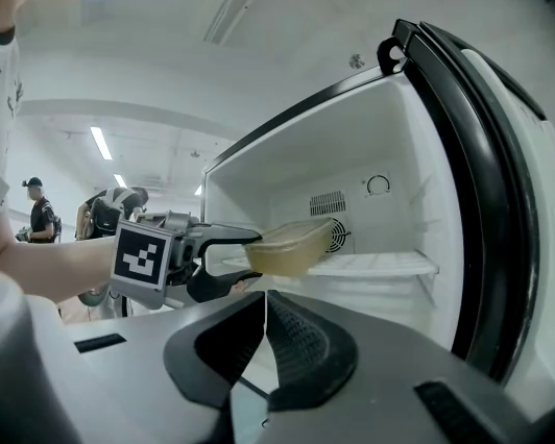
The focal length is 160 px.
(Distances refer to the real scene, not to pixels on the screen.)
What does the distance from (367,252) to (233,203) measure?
31.7 cm

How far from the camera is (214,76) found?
3.894ft

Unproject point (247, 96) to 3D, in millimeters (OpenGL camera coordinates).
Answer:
(-322, 1425, -1462)

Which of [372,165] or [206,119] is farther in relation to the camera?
[206,119]

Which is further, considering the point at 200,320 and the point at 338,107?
the point at 338,107

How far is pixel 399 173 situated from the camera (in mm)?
262

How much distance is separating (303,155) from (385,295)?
31.4 cm

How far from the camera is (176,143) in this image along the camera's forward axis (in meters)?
2.61

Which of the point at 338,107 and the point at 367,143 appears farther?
the point at 367,143

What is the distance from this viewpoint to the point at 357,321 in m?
0.07

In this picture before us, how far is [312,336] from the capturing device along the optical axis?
6.5 cm

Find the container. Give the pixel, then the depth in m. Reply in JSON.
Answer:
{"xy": [288, 246], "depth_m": 0.195}

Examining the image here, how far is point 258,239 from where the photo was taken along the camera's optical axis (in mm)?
230

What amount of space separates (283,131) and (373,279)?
1.058ft

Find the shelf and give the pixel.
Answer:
(382, 264)

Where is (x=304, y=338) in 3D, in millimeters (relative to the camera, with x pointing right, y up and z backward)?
(14, -59, -70)

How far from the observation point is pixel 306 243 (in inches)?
7.97

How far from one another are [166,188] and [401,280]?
17.512ft

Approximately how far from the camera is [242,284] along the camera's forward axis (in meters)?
0.21
